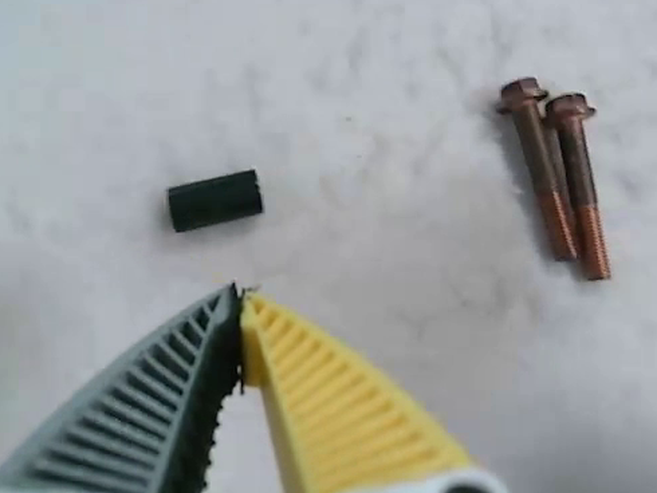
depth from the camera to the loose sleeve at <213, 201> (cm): 25.2
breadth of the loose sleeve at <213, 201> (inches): 0.8
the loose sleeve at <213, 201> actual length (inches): 1.6
